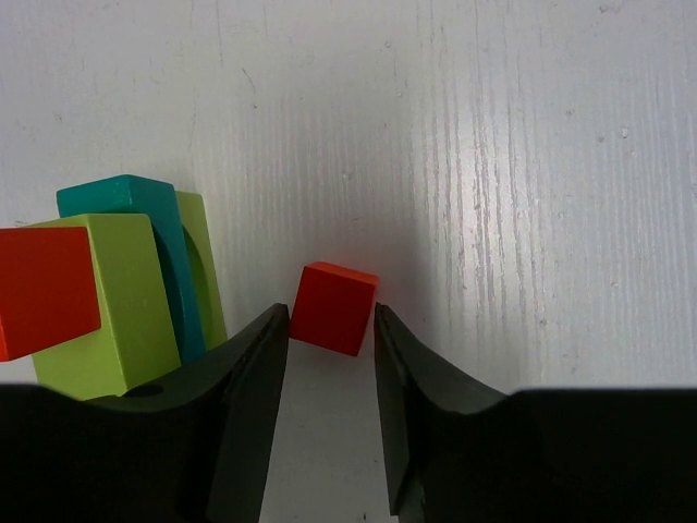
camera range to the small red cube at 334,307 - 14.1 centimeters.
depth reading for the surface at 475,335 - 15.8 centimeters.
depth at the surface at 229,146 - 16.7 centimeters.
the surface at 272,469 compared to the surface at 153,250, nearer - The surface at 153,250.
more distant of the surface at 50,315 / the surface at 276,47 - The surface at 276,47.
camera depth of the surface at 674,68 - 14.2 centimeters.
